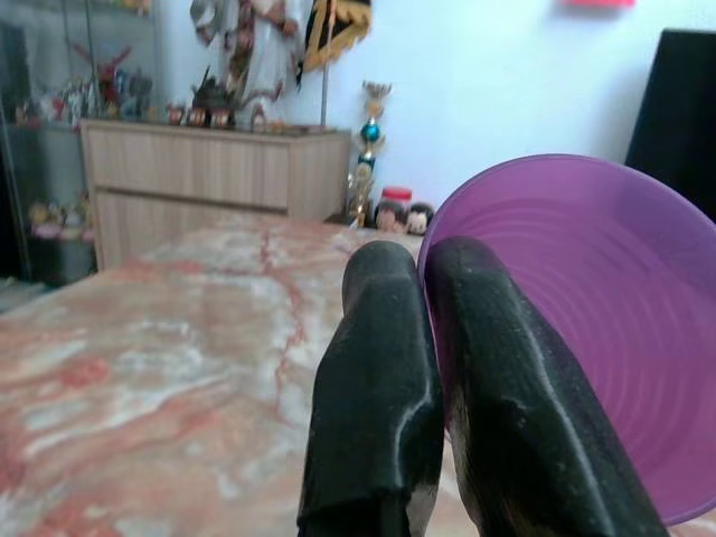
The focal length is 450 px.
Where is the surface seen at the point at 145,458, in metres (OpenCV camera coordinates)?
(-0.142, 0.129, 0.305)

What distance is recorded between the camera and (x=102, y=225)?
119.7 centimetres

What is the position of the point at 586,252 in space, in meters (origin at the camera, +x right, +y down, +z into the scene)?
(0.065, -0.004, 0.126)

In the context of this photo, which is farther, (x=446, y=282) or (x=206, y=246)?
(x=206, y=246)

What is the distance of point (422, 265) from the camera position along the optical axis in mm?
97

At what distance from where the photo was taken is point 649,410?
0.11 metres

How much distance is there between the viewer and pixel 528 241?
4.92 inches

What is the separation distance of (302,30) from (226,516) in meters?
1.36

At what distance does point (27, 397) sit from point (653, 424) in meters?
0.42

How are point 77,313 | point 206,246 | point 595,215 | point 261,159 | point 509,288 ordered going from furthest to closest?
point 261,159 > point 206,246 > point 77,313 > point 595,215 > point 509,288

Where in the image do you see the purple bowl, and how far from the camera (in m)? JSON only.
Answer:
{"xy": [581, 324], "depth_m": 0.130}

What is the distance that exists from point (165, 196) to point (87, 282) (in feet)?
2.00

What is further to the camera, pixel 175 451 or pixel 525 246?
pixel 175 451

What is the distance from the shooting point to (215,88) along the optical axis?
116.0 centimetres

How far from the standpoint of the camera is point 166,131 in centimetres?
105.9

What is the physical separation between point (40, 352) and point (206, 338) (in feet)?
0.47

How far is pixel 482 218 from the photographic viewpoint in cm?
11.9

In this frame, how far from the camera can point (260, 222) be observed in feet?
2.99
